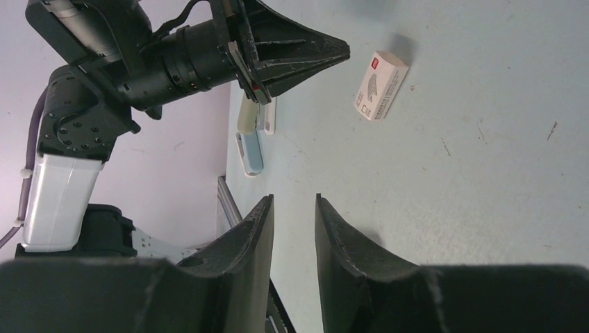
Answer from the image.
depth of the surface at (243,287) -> ~6.1 cm.
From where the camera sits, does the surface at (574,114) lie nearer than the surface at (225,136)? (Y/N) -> Y.
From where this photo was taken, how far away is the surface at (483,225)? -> ~20.6 cm.
